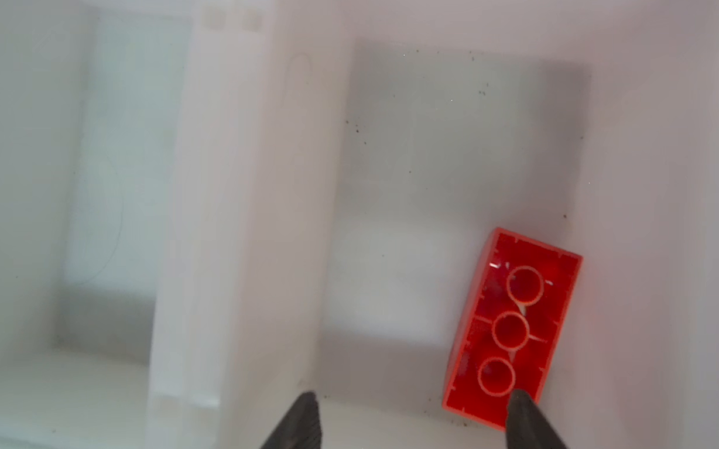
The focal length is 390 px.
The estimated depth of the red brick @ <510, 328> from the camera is 14.1 cm.
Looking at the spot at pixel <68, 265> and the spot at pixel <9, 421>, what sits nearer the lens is the spot at pixel <9, 421>.
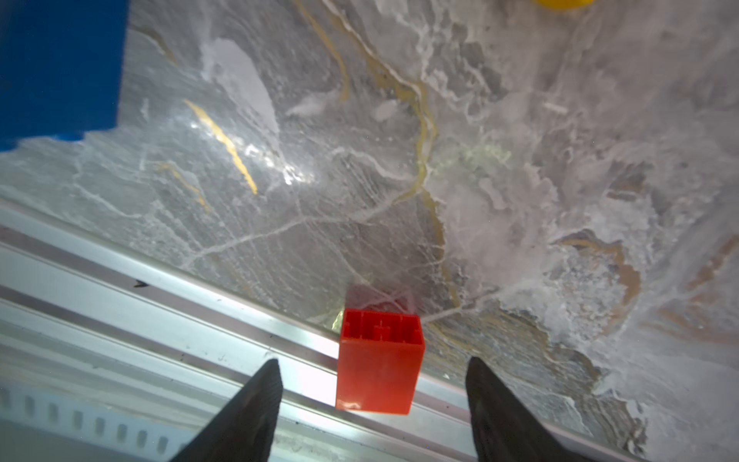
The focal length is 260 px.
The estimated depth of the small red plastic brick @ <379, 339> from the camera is 10.0 cm.
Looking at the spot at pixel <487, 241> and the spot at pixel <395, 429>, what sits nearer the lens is the spot at pixel <487, 241>.
